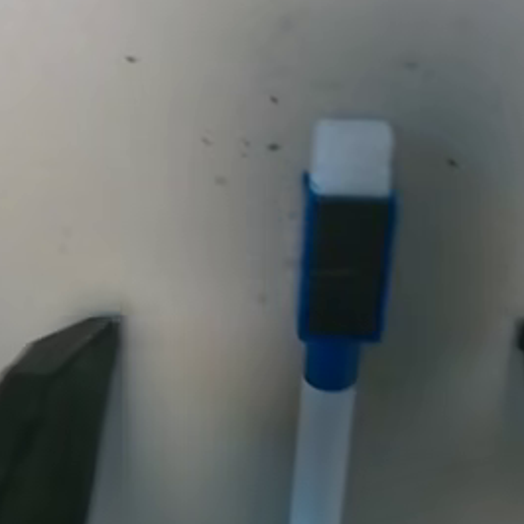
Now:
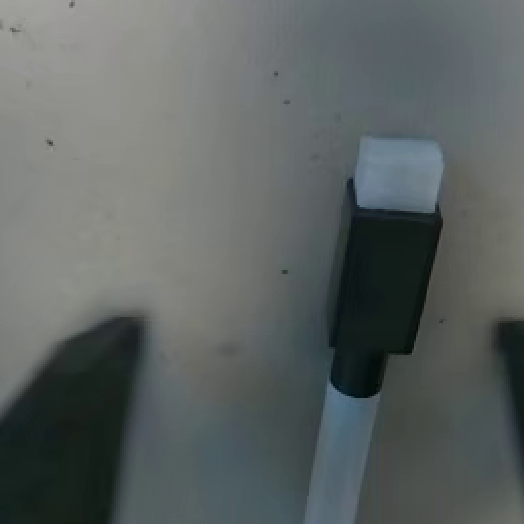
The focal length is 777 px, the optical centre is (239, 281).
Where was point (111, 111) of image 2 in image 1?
out of view
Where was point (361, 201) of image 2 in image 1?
out of view
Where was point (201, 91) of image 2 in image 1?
out of view
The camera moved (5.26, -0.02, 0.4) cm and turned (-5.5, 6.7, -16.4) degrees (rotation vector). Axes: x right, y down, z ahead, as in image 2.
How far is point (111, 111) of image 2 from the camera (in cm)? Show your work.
In image 1: out of view, so can't triangulate
Depth by eye ≈ 10.7 cm
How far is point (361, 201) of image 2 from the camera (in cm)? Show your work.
In image 1: out of view, so can't triangulate
Depth by eye ≈ 10.7 cm
